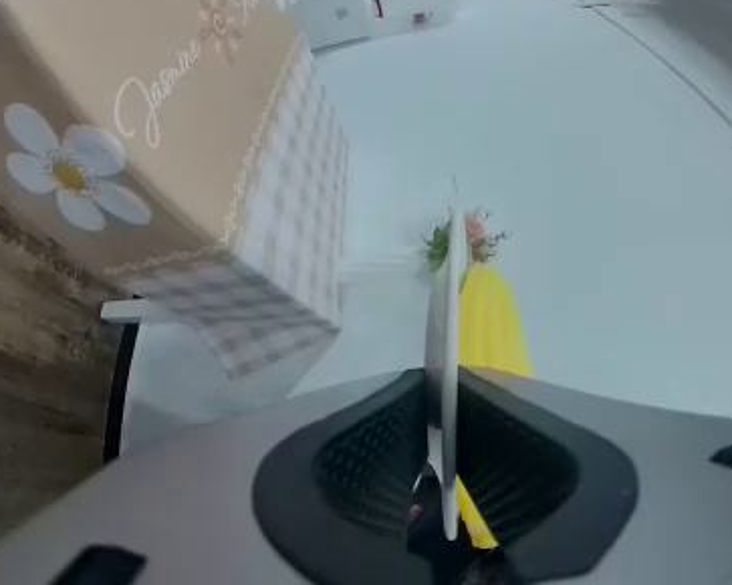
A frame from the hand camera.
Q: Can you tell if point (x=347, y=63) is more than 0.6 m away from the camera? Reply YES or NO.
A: YES
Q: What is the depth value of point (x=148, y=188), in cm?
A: 25.7 cm
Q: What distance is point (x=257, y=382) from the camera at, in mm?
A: 682 mm
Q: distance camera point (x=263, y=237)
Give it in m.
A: 0.423 m
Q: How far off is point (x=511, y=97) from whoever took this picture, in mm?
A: 818 mm
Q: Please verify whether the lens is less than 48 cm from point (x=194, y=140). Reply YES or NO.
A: YES
